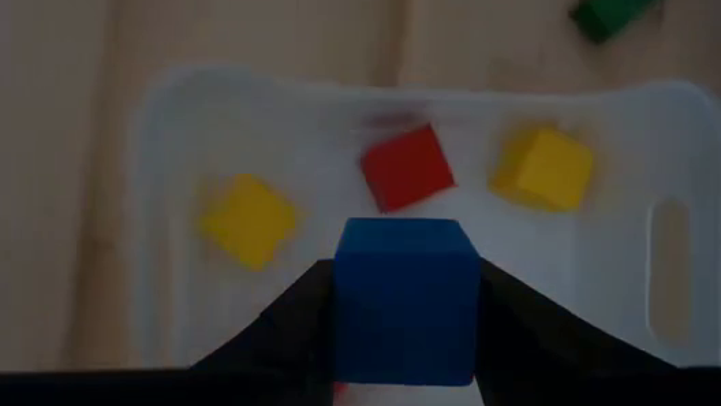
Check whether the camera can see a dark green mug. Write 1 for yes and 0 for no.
0
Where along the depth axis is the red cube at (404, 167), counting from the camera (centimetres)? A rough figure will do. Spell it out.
nineteen centimetres
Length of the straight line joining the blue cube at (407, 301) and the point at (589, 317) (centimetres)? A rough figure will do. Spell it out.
nineteen centimetres
